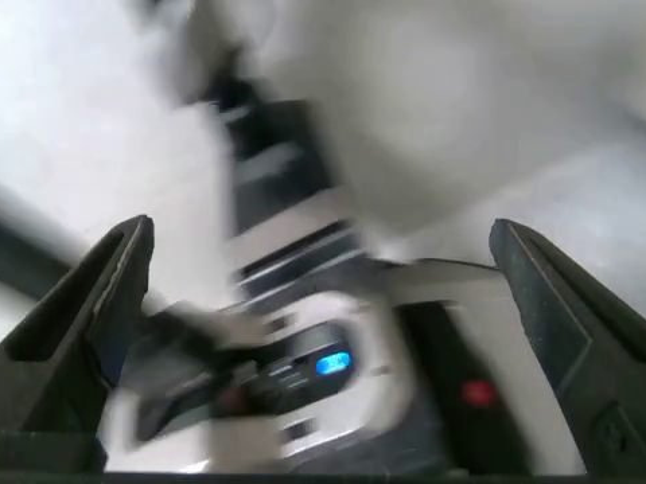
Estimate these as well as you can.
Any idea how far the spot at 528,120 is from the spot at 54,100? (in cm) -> 78.4 cm
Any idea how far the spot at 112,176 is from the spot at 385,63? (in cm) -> 47.0 cm
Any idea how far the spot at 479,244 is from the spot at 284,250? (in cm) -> 57.5 cm
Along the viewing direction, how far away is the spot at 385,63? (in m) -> 0.717 m
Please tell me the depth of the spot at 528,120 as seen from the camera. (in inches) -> 32.8 in
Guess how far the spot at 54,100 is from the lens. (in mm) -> 578 mm
